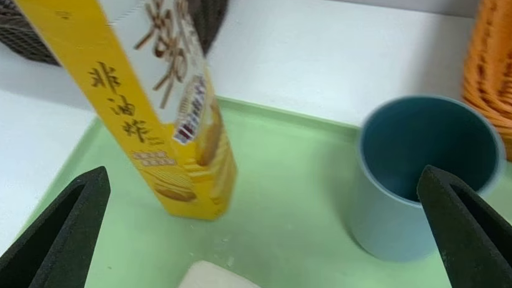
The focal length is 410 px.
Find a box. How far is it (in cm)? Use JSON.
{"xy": [108, 17], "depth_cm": 15.8}
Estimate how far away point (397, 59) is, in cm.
38.1
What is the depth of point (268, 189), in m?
0.338
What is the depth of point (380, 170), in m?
0.272
